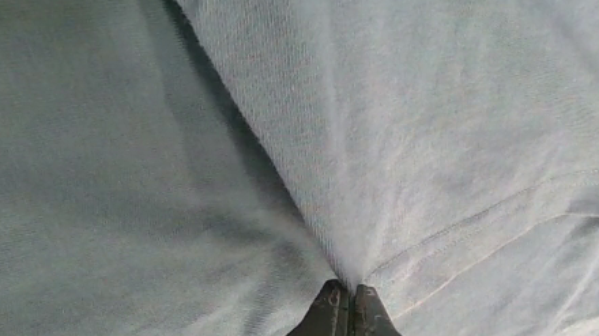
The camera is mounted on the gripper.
the grey-blue cloth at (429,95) sideways distance from gripper: right 2.4 cm
the grey-blue cloth forward separation from the jaw tips along the tool axis: 6.1 cm
